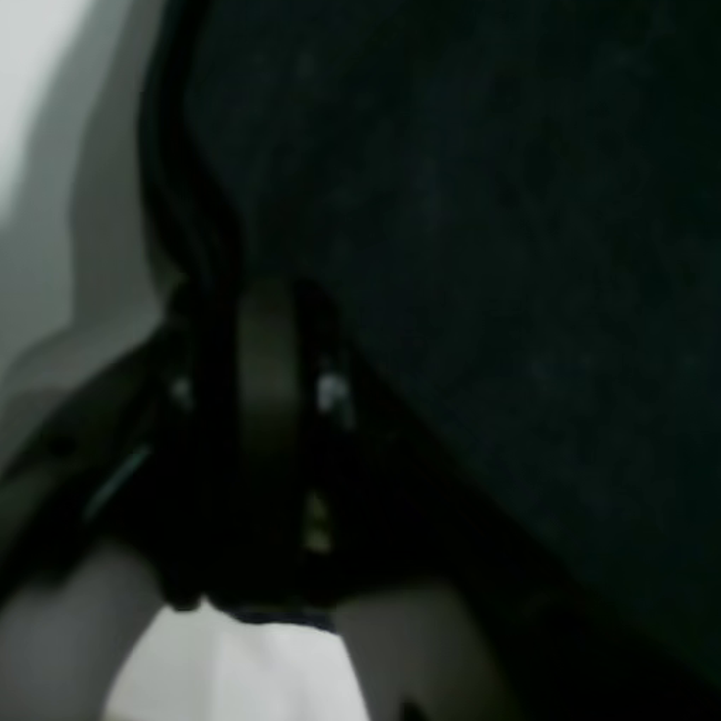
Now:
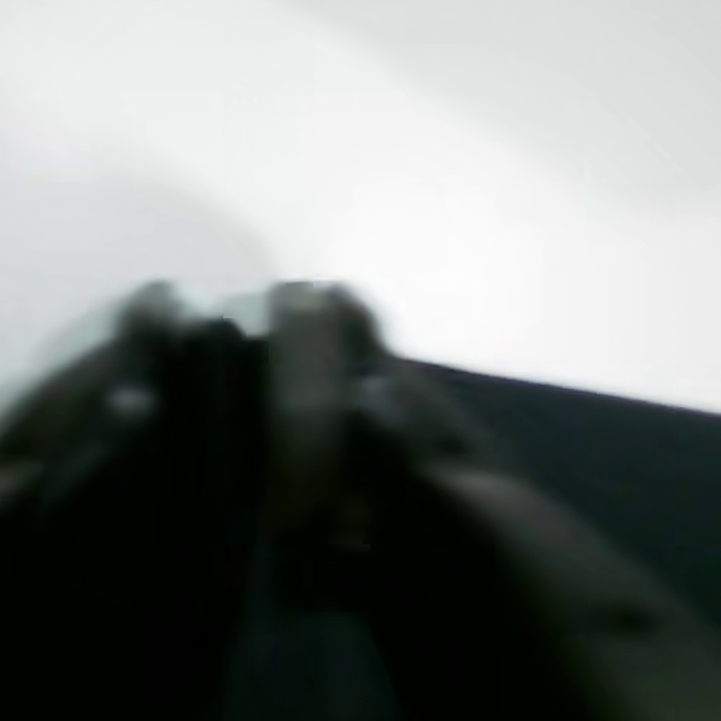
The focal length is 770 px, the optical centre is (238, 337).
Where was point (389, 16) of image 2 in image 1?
out of view
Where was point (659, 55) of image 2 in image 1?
out of view
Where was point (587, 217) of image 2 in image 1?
out of view
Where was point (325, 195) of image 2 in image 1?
out of view
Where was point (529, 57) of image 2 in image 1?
out of view
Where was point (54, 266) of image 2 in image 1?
out of view
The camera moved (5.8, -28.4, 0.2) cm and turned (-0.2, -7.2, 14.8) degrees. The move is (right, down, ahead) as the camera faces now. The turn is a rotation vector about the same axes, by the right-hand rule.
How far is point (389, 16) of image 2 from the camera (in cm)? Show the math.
In image 1: out of view, so can't triangulate
Estimated depth ≈ 11.9 cm
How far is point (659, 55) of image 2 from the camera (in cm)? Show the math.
In image 1: out of view, so can't triangulate
Estimated depth ≈ 11.9 cm
